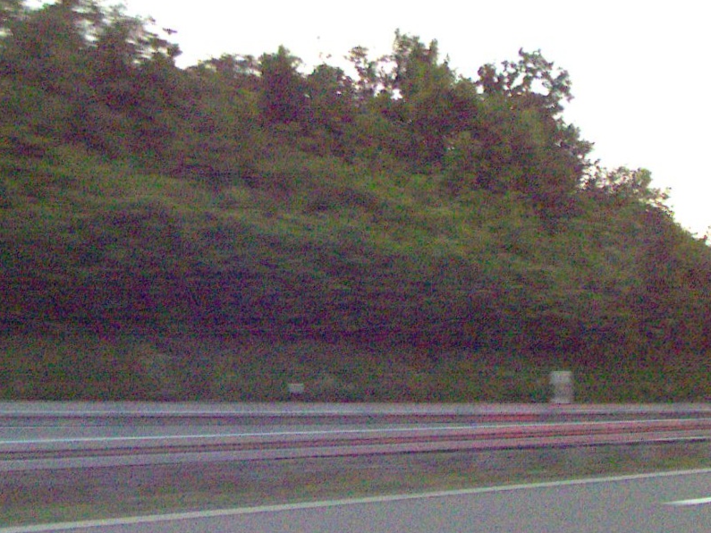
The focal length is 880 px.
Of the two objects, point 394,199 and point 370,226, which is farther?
point 394,199

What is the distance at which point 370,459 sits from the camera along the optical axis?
523 inches

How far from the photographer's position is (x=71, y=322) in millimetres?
24067

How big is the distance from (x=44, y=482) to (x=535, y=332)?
2789 cm

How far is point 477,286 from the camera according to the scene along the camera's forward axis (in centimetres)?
3336

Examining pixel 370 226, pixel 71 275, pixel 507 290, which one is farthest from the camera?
pixel 507 290

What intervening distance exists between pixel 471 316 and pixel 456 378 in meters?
3.43

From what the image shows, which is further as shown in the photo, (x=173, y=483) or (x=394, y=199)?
(x=394, y=199)

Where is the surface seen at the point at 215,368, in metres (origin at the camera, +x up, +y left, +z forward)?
(-2.79, 4.05, 25.01)

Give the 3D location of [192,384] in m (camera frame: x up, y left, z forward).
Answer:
(-3.11, 4.52, 23.96)

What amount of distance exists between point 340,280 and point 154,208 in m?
6.93

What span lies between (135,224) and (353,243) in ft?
25.5

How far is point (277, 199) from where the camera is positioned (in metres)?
32.4

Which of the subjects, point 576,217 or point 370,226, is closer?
point 370,226

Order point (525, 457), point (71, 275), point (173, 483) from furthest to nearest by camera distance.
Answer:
point (71, 275), point (525, 457), point (173, 483)

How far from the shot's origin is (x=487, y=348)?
3323 centimetres

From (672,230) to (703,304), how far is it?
15.2 feet

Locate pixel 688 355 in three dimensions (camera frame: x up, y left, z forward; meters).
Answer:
(-4.06, -15.33, 42.64)

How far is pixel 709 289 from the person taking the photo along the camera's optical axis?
4313cm

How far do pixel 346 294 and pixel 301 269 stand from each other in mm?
2339

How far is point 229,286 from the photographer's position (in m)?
27.0

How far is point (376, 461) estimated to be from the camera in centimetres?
1326

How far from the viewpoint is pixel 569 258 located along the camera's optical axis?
39.3m
